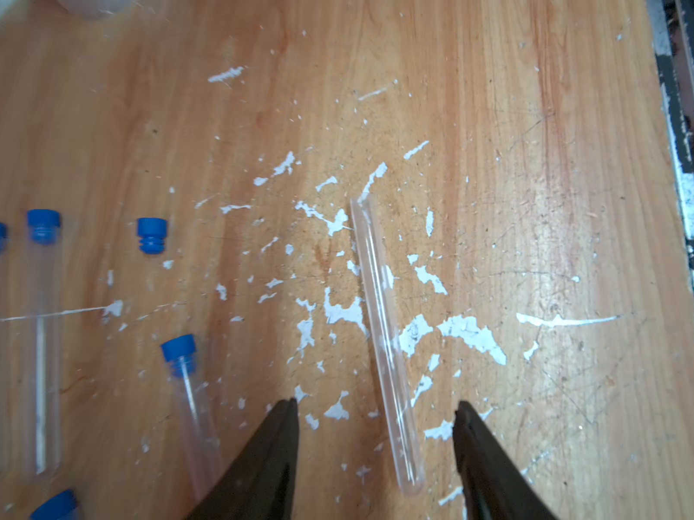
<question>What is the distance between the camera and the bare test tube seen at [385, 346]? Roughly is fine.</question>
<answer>I'd estimate 16 cm.</answer>
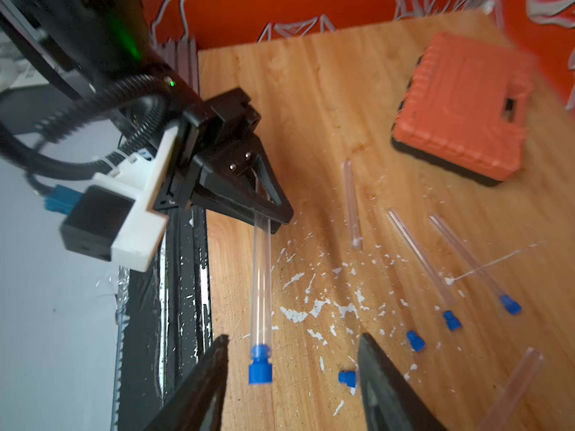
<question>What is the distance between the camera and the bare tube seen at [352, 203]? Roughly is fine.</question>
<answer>I'd estimate 40 cm.</answer>
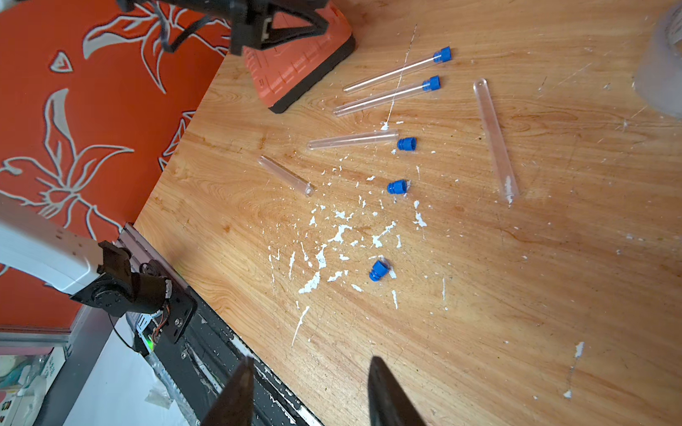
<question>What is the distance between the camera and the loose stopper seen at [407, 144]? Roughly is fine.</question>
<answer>I'd estimate 37 cm.</answer>
